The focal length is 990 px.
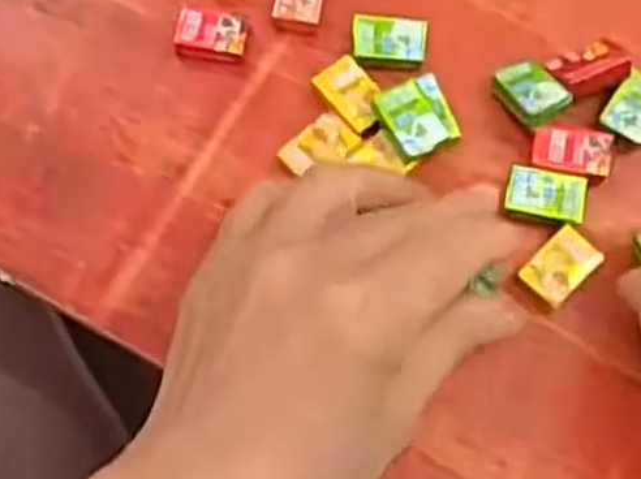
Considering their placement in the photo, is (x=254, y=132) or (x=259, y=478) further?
(x=254, y=132)

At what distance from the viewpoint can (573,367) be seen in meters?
0.321

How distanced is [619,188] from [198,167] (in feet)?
0.469

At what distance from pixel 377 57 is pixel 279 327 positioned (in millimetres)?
125

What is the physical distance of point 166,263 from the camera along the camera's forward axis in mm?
326

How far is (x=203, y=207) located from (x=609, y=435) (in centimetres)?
14.9

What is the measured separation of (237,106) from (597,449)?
0.163m

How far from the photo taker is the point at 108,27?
1.152 feet

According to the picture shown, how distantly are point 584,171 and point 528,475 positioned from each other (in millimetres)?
101

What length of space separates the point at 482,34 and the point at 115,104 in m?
0.133

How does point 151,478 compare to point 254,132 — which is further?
point 254,132

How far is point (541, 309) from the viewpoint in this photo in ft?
1.059

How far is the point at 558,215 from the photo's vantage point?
0.328 metres

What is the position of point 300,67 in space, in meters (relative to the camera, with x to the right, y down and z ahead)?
(-0.007, -0.061, 0.347)

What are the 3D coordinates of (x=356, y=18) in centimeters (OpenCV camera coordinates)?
(1.3, -7.8, 34.5)

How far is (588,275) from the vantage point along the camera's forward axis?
0.324 meters

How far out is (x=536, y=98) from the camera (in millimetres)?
333

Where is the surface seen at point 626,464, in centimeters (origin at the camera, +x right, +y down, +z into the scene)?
(9.4, 6.9, 31.3)

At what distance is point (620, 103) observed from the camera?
0.338 m

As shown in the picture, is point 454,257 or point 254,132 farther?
point 254,132

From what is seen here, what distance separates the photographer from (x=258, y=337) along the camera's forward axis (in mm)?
257
